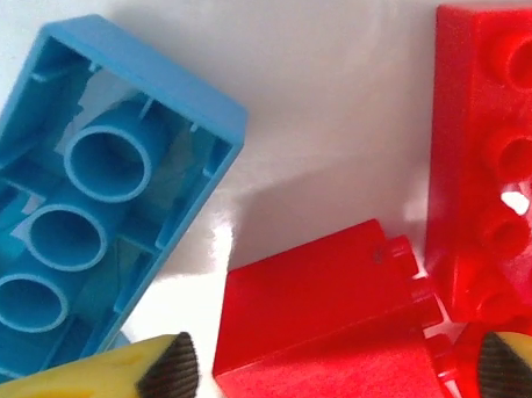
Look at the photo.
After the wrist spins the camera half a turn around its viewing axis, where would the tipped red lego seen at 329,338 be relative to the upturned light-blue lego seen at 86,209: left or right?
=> Left
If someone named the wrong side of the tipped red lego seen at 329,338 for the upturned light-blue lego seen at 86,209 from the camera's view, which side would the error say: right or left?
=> Right
